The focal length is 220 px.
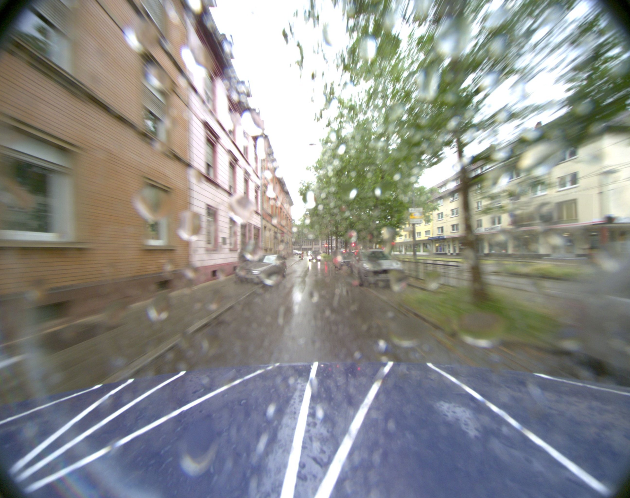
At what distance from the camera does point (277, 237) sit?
29.9m

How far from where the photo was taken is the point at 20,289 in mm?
3595

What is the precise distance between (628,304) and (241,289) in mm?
9434

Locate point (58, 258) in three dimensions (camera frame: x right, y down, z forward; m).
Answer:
(-4.81, 0.13, 4.13)

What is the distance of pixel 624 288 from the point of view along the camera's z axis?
161cm

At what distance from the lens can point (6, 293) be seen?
3.43m

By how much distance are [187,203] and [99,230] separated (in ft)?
12.4

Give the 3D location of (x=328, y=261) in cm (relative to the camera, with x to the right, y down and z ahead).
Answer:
(175, 147, 3239)

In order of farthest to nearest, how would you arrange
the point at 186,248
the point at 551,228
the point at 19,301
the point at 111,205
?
1. the point at 551,228
2. the point at 186,248
3. the point at 111,205
4. the point at 19,301

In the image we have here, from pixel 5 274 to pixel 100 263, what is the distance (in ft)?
5.04

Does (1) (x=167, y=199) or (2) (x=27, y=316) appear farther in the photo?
(1) (x=167, y=199)

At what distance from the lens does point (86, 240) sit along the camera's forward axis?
4661mm

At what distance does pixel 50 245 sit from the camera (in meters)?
4.19

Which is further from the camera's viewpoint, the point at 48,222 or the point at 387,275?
the point at 387,275

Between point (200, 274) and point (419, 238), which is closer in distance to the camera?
point (200, 274)

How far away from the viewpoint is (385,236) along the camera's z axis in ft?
42.0

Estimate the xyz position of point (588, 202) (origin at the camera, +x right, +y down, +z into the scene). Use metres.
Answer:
(24.90, -4.42, 20.20)

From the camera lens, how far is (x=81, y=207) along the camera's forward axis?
4592mm

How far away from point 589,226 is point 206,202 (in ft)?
104

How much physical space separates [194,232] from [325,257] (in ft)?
116

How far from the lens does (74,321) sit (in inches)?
169

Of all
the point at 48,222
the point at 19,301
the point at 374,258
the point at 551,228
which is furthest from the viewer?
the point at 551,228

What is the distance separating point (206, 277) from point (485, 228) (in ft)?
118
